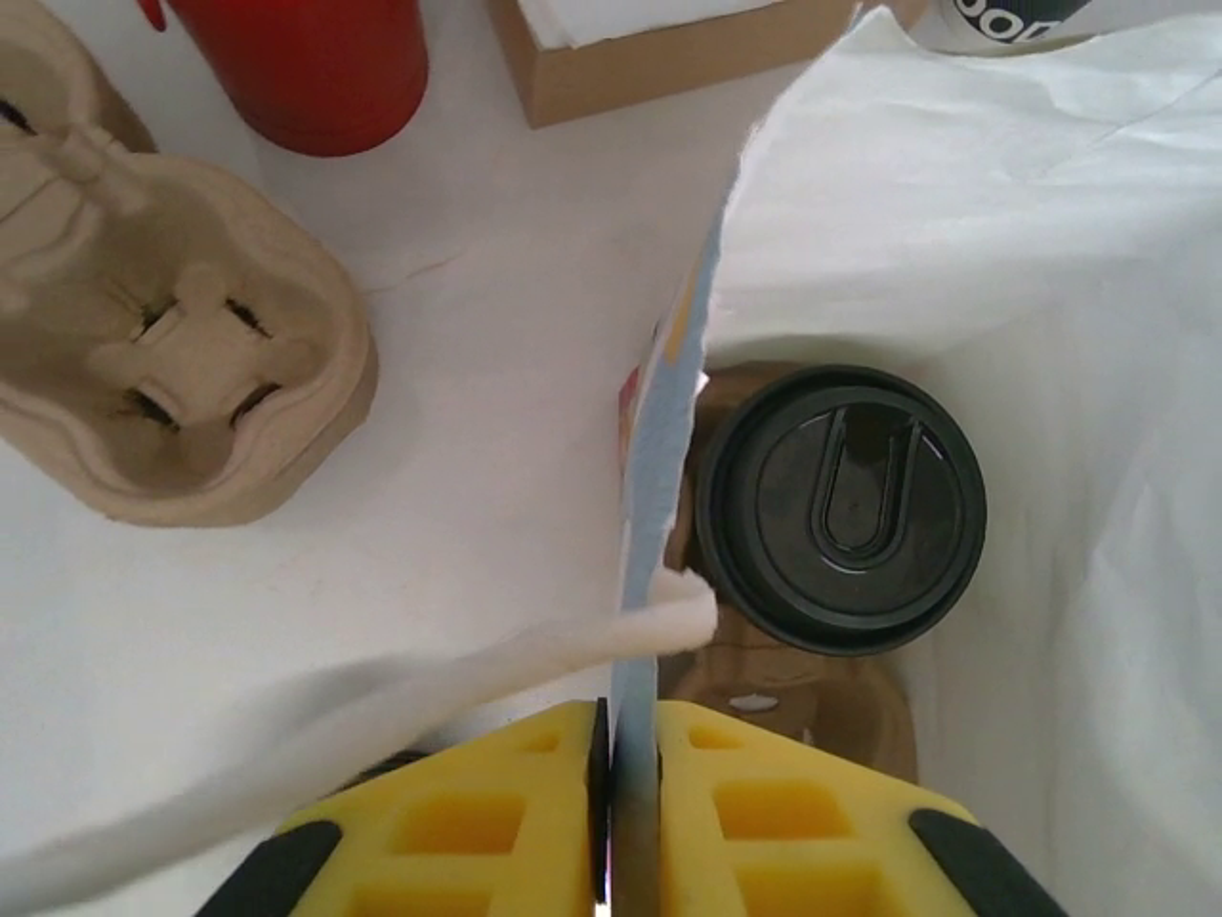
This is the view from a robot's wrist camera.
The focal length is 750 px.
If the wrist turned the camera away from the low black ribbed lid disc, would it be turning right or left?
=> Left
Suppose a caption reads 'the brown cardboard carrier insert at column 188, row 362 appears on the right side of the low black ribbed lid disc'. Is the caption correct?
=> No
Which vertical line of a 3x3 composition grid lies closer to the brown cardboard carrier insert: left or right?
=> Left
